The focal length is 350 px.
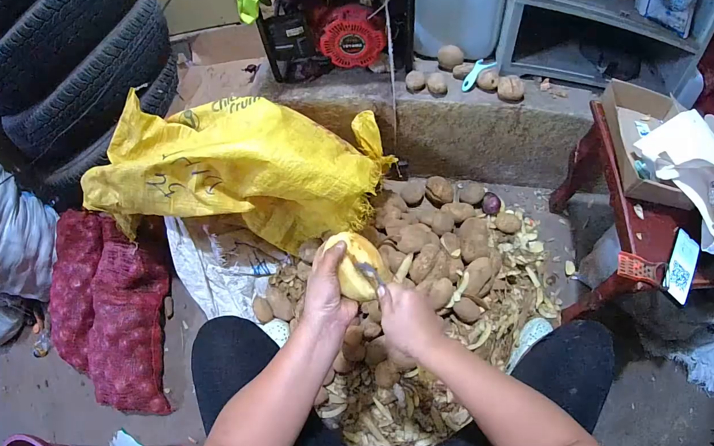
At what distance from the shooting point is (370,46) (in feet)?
2.511

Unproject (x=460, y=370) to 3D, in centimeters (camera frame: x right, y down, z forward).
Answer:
(11.2, 16.3, 35.0)

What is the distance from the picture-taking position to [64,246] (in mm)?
897

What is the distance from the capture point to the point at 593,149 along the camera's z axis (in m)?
0.684

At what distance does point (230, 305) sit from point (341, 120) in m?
0.562

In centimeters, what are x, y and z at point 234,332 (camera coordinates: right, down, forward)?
(-17.9, 16.1, 47.5)

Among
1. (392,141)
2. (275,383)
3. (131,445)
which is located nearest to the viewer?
(275,383)

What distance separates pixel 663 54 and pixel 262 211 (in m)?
1.308

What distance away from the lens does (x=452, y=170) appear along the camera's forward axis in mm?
1022

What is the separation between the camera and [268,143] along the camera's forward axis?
654mm

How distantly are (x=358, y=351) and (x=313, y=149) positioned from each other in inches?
17.80

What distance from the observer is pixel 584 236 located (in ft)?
2.990

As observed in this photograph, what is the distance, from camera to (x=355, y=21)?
0.707 meters

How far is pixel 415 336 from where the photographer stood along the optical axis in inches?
14.98

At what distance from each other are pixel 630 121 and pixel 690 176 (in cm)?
20.3

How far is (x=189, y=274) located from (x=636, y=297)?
116.9cm

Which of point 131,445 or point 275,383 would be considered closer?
point 275,383

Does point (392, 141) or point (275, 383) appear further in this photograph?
point (392, 141)

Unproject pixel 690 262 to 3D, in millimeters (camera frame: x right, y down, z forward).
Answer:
(628, 82, 433)

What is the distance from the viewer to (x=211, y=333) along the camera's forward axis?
449mm

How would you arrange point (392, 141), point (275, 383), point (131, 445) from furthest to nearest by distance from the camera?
point (392, 141)
point (131, 445)
point (275, 383)

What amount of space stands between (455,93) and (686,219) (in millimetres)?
612
